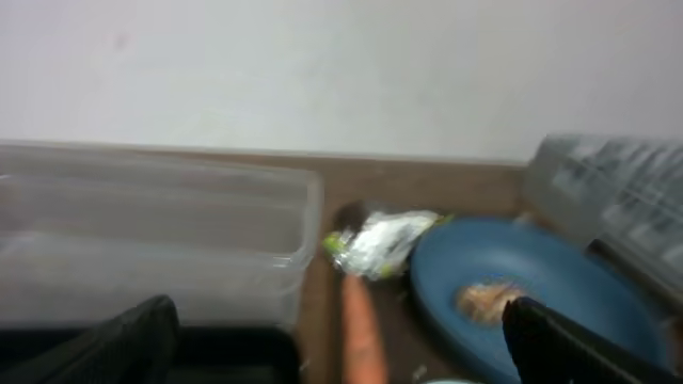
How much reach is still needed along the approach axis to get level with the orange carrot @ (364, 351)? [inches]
4.2 inches
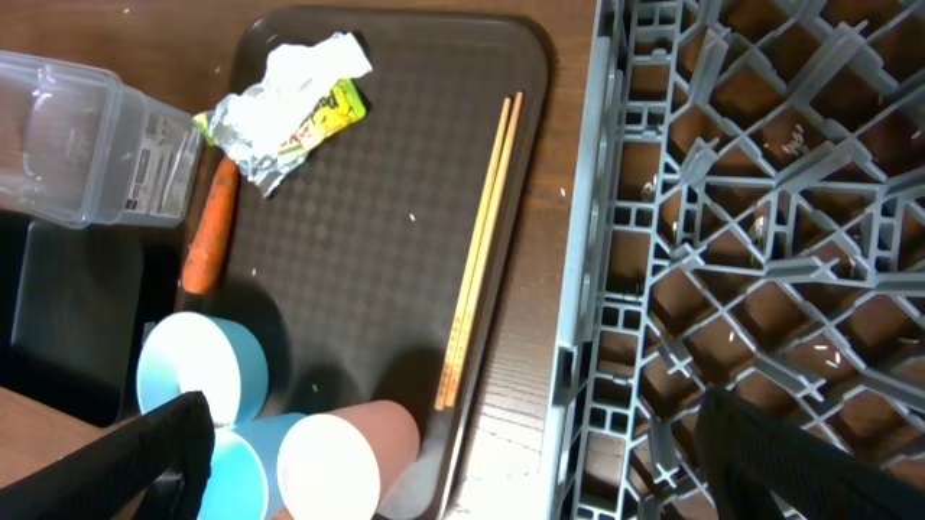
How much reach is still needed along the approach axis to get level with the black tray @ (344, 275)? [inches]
11.1 inches
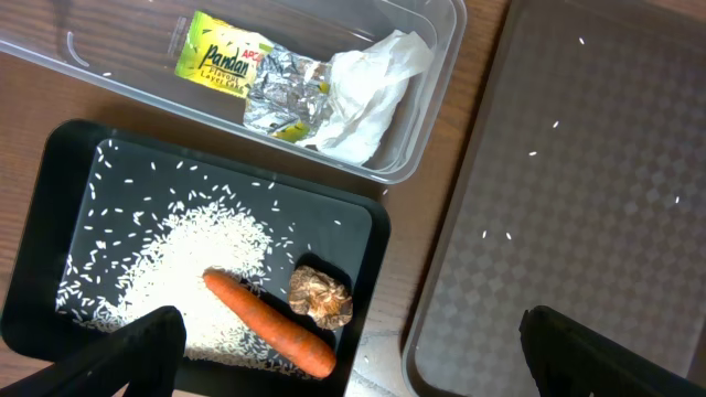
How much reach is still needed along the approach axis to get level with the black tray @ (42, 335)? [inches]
5.6 inches
